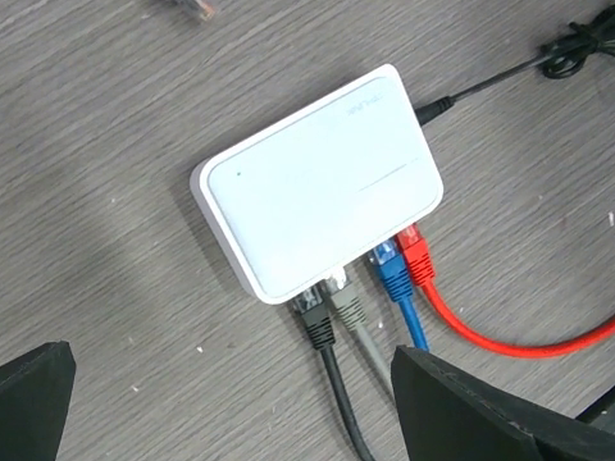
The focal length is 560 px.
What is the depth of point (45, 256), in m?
0.235
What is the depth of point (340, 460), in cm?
29.1
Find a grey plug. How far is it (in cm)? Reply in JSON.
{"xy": [347, 307], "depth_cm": 26.3}
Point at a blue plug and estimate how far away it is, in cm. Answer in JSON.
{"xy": [391, 272], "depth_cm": 26.5}
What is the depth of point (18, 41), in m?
0.220
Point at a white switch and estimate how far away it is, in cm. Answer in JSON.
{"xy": [322, 182], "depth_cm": 24.1}
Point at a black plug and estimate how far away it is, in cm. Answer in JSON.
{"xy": [317, 323], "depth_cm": 25.8}
